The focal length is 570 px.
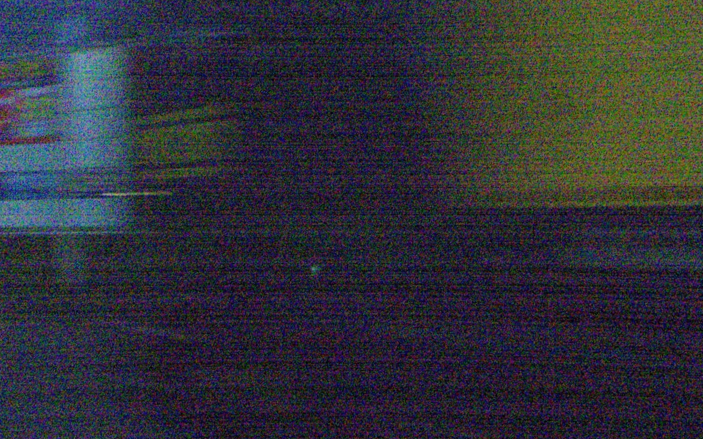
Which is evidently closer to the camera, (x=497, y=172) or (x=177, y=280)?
(x=497, y=172)

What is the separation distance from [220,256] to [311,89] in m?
1.17

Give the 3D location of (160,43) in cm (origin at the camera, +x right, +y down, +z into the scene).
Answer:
(-124, -110, 362)

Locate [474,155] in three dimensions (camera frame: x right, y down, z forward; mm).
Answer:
(851, -429, 4010)

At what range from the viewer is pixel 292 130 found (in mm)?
3047

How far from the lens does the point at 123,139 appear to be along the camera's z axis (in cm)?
383

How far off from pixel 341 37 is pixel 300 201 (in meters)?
0.85

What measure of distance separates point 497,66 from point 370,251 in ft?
3.38

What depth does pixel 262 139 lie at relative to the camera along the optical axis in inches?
124

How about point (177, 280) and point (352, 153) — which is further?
point (177, 280)

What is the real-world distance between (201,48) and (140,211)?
114 cm

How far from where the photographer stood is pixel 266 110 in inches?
123

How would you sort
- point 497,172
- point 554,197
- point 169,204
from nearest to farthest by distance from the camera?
point 554,197 → point 497,172 → point 169,204

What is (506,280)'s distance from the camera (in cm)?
248

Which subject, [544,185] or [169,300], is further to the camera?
[169,300]

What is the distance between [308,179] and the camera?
9.88 feet

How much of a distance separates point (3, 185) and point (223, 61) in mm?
7818

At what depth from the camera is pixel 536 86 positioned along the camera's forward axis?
2418mm

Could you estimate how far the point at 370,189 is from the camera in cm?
289

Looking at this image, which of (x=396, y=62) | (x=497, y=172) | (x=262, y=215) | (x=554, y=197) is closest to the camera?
(x=554, y=197)

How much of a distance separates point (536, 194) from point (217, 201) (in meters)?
1.83

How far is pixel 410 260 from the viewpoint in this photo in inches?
109

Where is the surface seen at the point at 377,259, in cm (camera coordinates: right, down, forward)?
(13, 19, 287)
